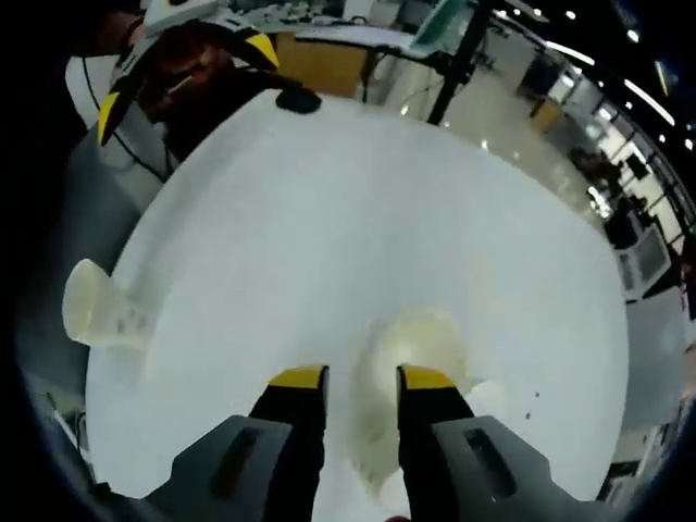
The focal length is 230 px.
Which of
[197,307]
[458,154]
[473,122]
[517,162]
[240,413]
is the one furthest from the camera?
[473,122]

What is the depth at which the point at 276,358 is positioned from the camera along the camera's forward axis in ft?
0.62

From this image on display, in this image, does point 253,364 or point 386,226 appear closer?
point 253,364

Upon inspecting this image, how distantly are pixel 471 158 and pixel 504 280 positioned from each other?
0.26 metres

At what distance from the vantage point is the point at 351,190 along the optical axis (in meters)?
0.29

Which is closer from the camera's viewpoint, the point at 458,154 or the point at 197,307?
the point at 197,307

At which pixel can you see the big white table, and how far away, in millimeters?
(359, 196), 284 millimeters

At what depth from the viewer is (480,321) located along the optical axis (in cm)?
24.0

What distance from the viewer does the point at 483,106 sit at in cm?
268.1

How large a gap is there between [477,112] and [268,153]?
3.53m

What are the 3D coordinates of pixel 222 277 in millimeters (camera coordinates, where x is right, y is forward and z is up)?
(-141, 210, -13)

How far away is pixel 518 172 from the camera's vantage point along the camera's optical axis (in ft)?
1.36

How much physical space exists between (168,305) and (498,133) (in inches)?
138.24

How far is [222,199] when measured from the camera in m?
0.25

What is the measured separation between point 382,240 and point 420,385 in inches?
7.46

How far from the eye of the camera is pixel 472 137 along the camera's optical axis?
206.8cm

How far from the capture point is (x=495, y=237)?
0.30 meters

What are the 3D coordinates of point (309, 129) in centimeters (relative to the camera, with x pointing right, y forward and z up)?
(-8.3, 33.4, 22.6)
